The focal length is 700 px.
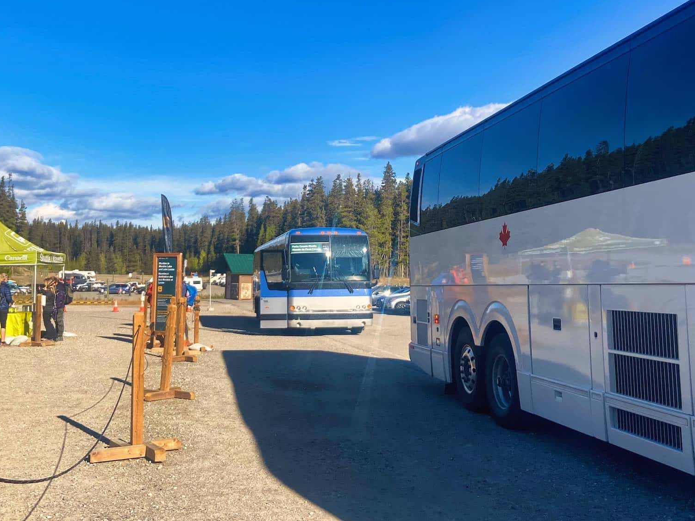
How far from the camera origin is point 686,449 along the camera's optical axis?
5425mm

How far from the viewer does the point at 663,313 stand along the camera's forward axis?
18.7 feet

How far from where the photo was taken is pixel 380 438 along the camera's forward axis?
8297 millimetres

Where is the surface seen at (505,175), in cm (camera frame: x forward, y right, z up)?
(881, 200, 108)

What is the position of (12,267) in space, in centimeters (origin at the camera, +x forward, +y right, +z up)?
(2210, -1040, -20)

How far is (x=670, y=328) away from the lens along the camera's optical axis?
5.61 meters

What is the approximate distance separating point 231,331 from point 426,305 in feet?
47.7

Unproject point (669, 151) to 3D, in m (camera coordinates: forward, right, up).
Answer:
(5.67, 2.64, 0.89)

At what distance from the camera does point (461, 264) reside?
1025cm

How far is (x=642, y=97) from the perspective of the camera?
20.1 feet

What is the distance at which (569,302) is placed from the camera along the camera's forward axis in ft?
23.6

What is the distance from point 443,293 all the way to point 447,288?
22 centimetres

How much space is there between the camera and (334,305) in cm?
2193

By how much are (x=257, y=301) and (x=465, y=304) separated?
17.9 m

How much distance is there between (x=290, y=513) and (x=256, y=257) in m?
24.9

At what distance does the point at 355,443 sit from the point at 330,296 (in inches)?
551

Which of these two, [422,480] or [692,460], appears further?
[422,480]

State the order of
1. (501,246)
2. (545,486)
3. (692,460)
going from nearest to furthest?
1. (692,460)
2. (545,486)
3. (501,246)

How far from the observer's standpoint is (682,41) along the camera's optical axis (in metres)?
5.69

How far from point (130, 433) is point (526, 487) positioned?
15.6 feet

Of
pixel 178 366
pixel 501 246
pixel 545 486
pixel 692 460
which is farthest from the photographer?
pixel 178 366

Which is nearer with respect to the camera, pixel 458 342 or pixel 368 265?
pixel 458 342
